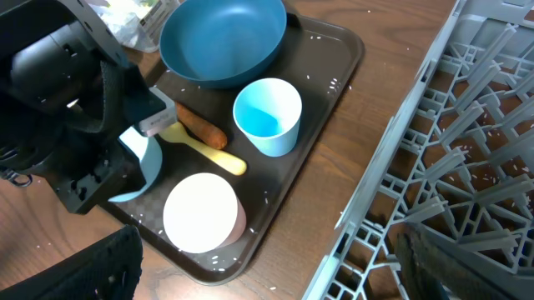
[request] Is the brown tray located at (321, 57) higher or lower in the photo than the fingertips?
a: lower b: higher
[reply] b
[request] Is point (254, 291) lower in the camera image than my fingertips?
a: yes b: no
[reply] a
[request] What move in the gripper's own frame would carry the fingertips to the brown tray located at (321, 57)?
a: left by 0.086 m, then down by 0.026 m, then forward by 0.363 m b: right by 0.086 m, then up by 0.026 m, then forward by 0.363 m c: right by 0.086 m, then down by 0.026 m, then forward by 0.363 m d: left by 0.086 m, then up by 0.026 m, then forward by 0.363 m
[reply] b
